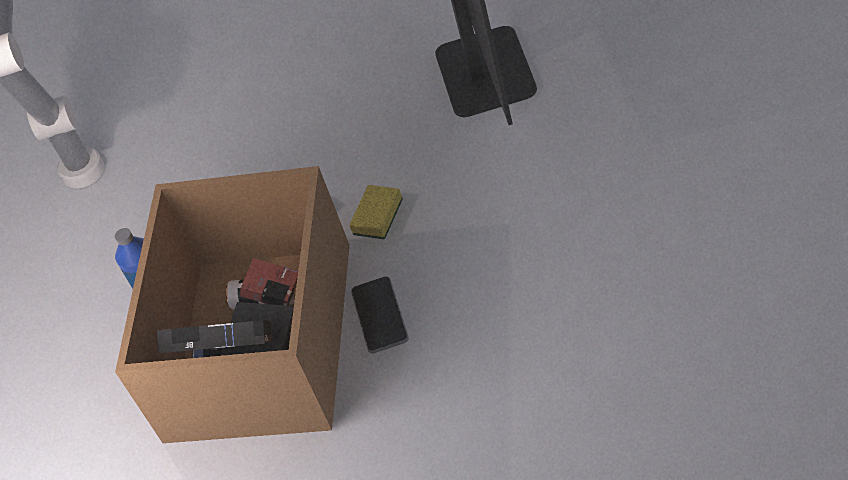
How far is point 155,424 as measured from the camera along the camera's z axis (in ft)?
7.721

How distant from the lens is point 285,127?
283.6cm

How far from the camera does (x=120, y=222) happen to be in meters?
2.761

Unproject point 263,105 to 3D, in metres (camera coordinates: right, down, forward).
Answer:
(-0.331, -0.277, 2.891)

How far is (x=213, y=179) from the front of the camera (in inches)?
97.09

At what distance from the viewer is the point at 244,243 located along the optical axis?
2.586 metres

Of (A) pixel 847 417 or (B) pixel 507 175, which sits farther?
(B) pixel 507 175

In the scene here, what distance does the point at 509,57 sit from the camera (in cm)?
281.5

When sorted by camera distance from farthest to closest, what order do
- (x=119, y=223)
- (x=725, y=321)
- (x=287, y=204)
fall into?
(x=119, y=223)
(x=287, y=204)
(x=725, y=321)

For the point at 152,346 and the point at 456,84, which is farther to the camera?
the point at 456,84

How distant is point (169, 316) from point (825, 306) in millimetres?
1115

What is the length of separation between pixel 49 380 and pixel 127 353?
356 mm

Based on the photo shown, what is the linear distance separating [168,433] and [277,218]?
0.431 meters

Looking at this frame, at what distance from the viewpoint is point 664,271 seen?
241.1 centimetres

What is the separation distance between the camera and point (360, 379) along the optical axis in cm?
240.0

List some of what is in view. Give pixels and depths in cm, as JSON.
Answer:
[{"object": "monitor", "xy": [472, 68], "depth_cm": 276.5}, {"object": "sponge", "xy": [376, 212], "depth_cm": 259.6}]

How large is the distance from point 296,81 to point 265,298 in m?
0.638

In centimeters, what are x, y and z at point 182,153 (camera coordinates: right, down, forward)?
(-49.1, -17.6, 285.0)
